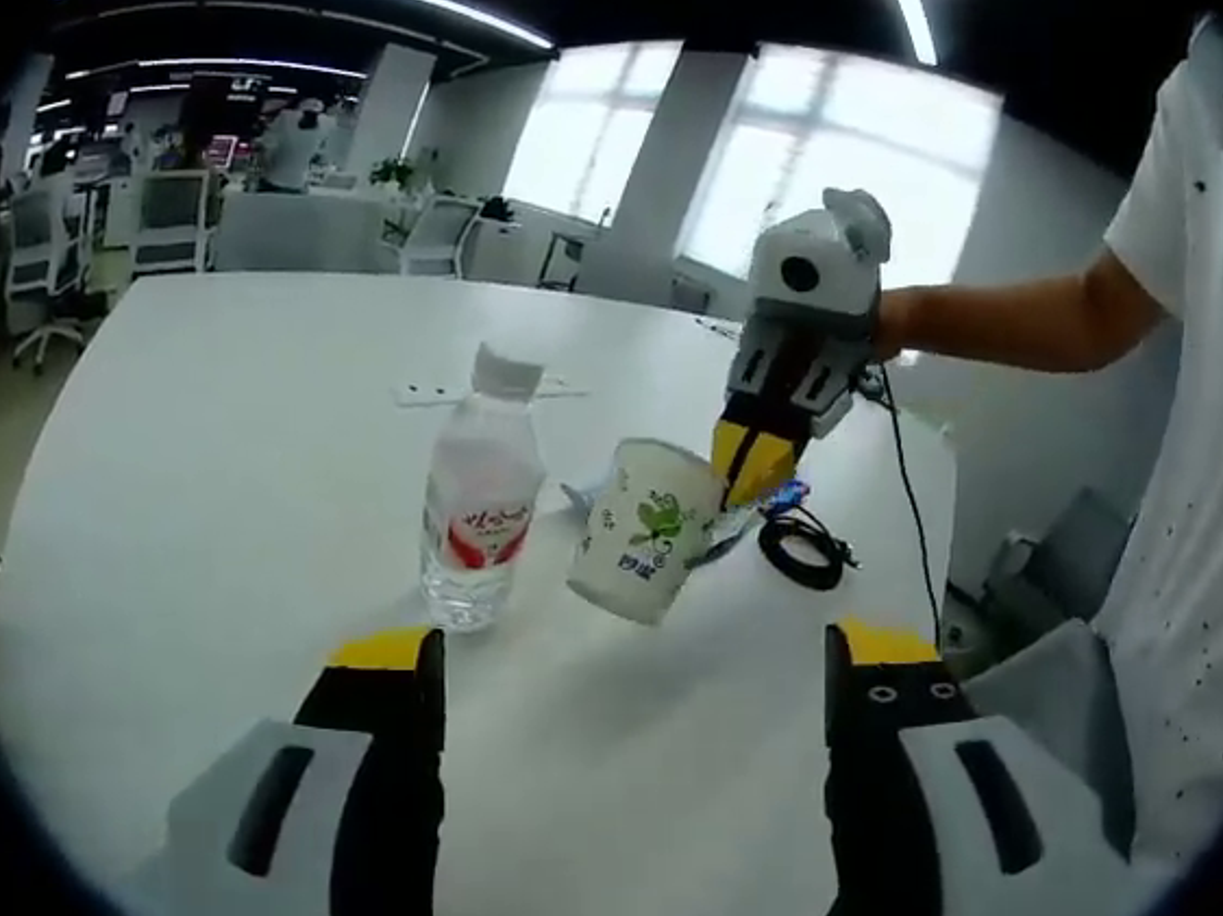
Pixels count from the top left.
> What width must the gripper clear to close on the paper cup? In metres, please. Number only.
0.058
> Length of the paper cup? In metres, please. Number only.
0.088
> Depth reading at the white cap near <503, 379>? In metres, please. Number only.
0.198
